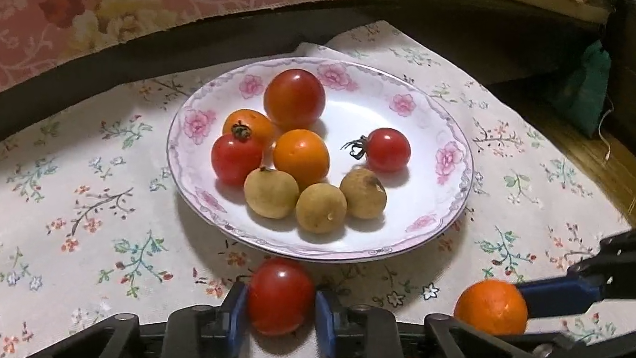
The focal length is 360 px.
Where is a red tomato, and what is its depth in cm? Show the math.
Pixel: (280, 291)
Endpoints: (277, 335), (284, 259)
Apparent span = √((284 − 277)² + (335 − 259)²) = 76 px
True span ≈ 3.3 cm
Distance = focal length × true span / apparent span = 360 × 3.3 / 76 = 15.6 cm
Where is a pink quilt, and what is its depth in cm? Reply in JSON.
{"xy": [32, 6], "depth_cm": 18.7}
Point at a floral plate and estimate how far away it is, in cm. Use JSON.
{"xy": [365, 99], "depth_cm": 25.7}
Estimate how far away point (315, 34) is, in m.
0.33
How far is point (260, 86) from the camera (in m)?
0.26
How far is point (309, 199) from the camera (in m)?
0.17
